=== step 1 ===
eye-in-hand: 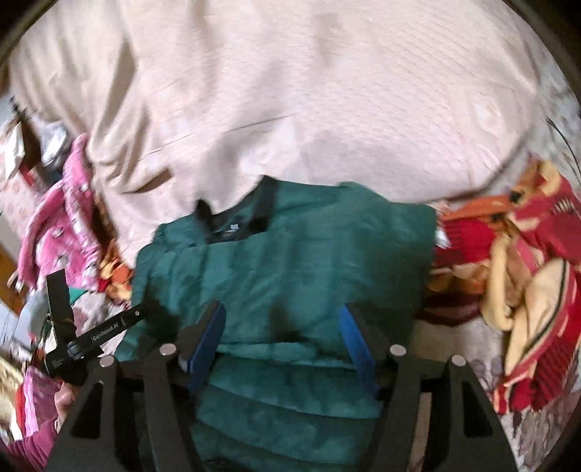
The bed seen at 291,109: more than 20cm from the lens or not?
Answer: Yes.
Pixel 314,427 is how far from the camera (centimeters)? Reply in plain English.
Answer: Pixel 314,427 has a depth from the camera of 14.5cm.
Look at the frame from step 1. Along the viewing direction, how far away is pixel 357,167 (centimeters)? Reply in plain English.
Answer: The z-distance from the camera to pixel 357,167 is 26.1cm.
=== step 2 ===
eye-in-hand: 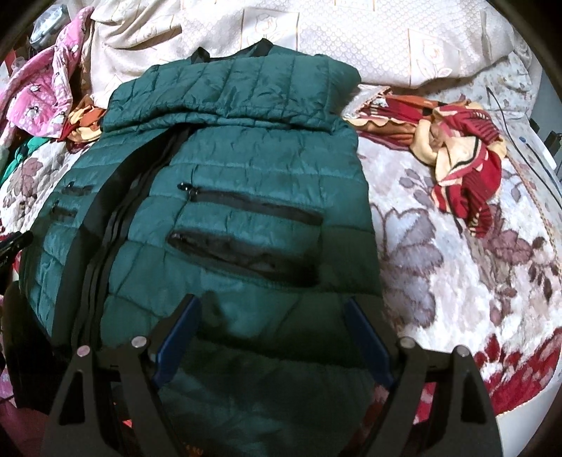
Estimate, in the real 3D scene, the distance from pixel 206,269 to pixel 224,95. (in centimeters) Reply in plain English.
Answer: Straight-line distance, pixel 206,269 to pixel 224,95: 23.6cm.
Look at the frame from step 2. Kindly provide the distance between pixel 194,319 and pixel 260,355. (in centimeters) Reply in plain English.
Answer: The direct distance between pixel 194,319 and pixel 260,355 works out to 4.2cm.
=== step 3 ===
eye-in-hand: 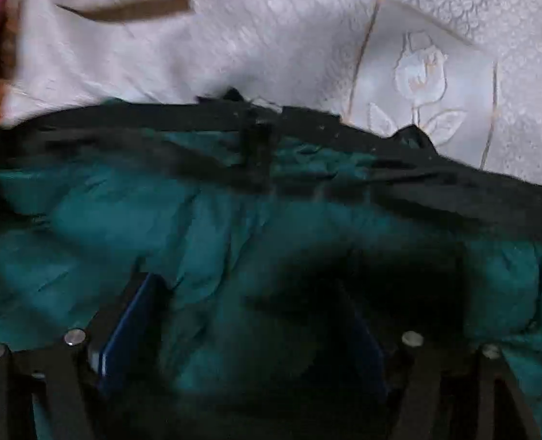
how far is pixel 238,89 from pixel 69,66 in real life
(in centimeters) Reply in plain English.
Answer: The distance from pixel 69,66 to pixel 238,89 is 22.1cm.
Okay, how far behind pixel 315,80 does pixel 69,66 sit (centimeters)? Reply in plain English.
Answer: The extra depth of pixel 69,66 over pixel 315,80 is 6.4cm.
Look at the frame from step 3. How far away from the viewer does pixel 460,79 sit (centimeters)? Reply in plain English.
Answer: The picture puts pixel 460,79 at a depth of 16.4cm.
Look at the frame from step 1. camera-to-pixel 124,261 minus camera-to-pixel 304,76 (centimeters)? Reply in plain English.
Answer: Taking pixel 304,76 as the reference, pixel 124,261 is farther away by 25.2cm.
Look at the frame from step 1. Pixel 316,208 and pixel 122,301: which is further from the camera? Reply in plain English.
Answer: Checking pixel 316,208 against pixel 122,301, the farther from the camera turns out to be pixel 122,301.
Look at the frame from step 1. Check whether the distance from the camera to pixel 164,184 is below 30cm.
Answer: No.
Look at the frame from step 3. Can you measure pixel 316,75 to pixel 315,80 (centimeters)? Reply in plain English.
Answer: The Euclidean distance from pixel 316,75 to pixel 315,80 measures 0.4cm.
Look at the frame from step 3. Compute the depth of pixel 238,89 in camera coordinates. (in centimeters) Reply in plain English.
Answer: The distance between the lens and pixel 238,89 is 19.5cm.
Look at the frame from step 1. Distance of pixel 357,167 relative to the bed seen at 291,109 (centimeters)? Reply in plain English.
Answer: Measured in 3D, the distance from the bed seen at 291,109 to pixel 357,167 is 12.9cm.
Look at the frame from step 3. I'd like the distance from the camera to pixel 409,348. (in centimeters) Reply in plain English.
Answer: The range from the camera to pixel 409,348 is 7.0cm.
